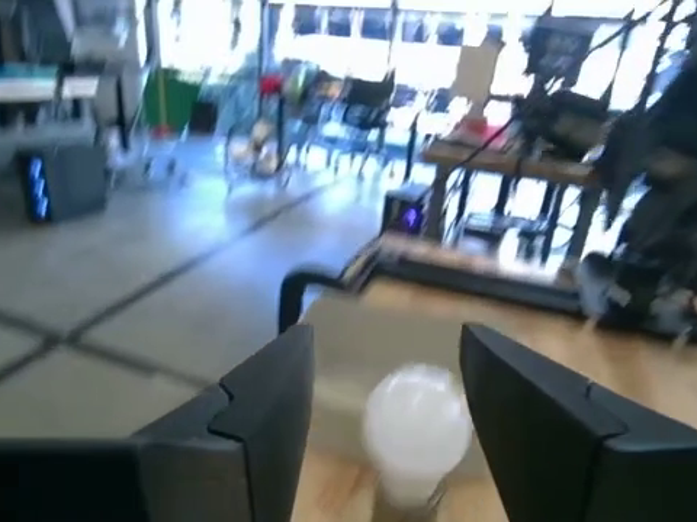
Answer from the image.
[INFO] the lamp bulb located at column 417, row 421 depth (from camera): 9 in
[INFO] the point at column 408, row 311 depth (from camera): 19 in
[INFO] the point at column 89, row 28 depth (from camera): 141 in
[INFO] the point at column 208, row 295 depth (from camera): 91 in
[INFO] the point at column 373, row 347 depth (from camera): 20 in
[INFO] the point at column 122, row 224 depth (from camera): 122 in
